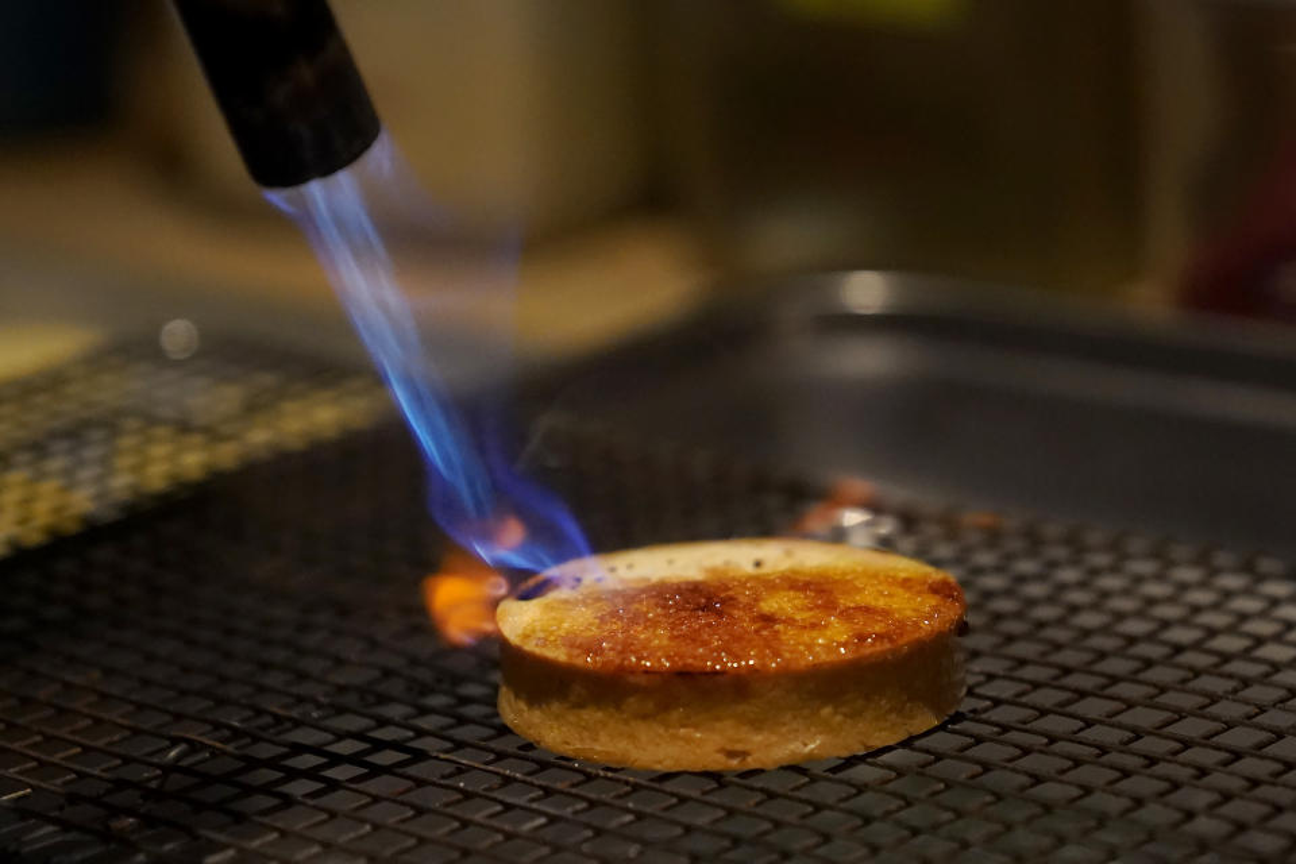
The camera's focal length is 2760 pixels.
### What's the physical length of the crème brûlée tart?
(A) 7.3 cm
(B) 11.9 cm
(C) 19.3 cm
(A)

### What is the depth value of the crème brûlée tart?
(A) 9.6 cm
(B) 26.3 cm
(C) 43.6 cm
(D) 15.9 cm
(C)

